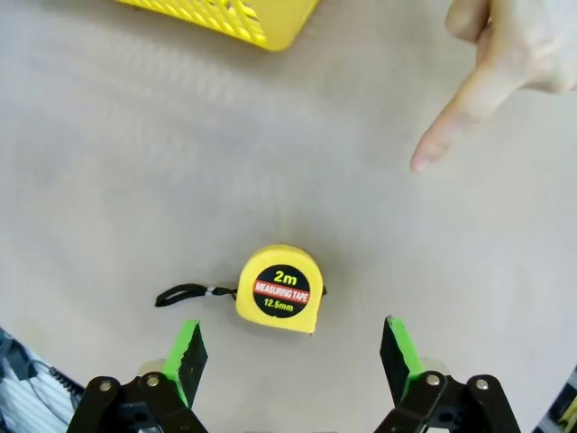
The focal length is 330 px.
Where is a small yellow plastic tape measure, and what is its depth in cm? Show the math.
Position in the image: (279, 295)
Edge pixels: (240, 278), (322, 294)
Apparent size = sqrt((322 - 240)^2 + (294 - 278)^2) = 84 px
Real size: about 5.7 cm
Distance = focal length * real size / apparent size = 330 * 5.7 / 84 = 22.4 cm
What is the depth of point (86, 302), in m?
0.243
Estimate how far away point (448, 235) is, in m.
0.238
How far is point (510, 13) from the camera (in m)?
0.091
